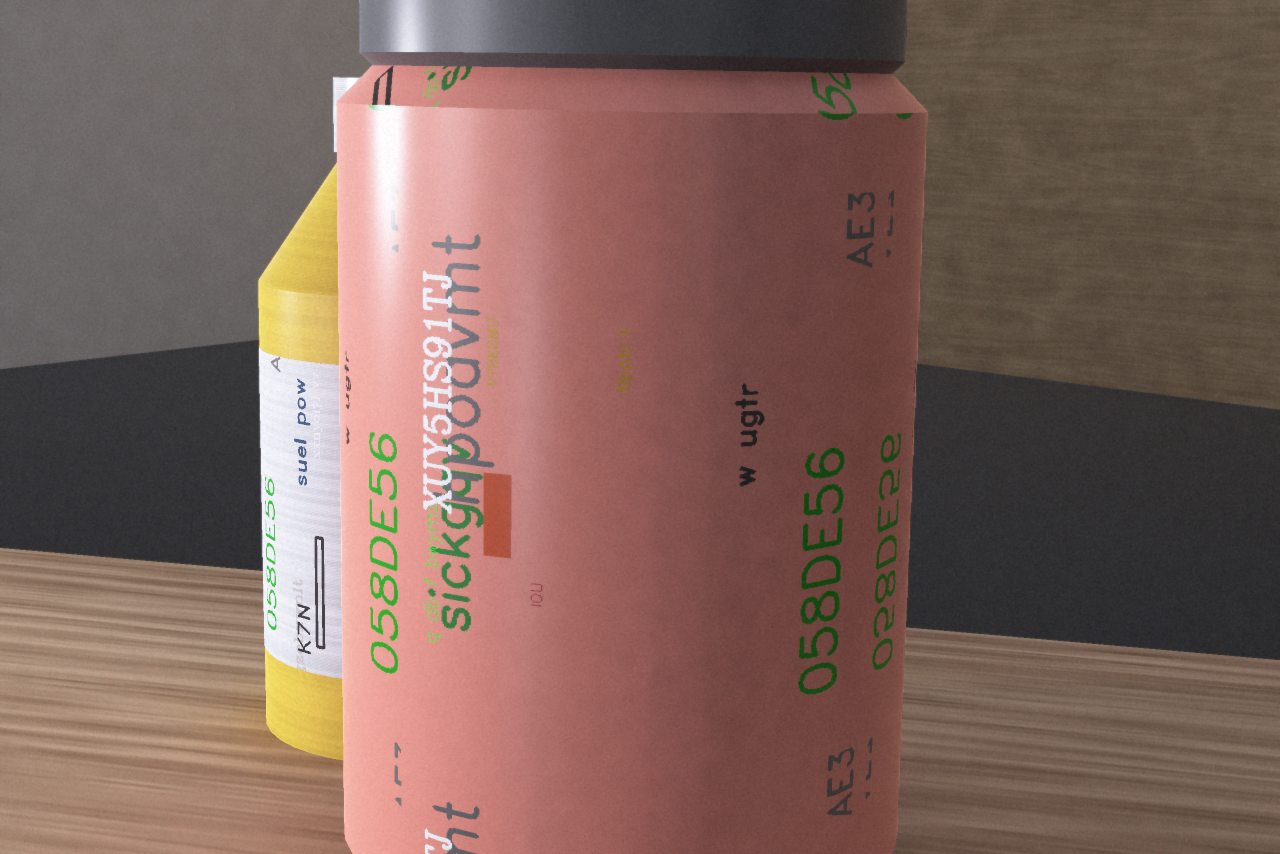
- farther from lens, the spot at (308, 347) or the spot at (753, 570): the spot at (308, 347)
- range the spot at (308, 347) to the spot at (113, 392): 2.9 m
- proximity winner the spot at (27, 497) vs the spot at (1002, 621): the spot at (1002, 621)
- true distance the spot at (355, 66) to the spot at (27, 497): 1.7 m
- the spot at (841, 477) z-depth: 0.3 m
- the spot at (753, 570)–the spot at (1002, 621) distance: 1.7 m
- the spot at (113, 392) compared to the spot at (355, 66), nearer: the spot at (113, 392)
